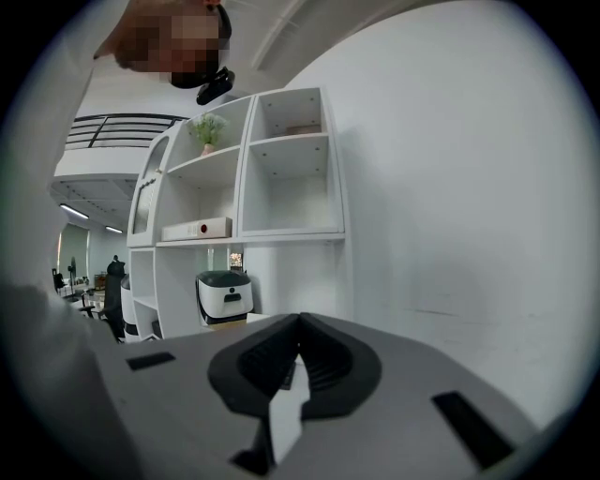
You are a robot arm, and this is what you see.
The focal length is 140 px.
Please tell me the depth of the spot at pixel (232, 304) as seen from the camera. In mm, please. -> 1205 mm
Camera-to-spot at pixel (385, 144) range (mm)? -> 418 mm
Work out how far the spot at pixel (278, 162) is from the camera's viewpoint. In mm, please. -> 490 mm
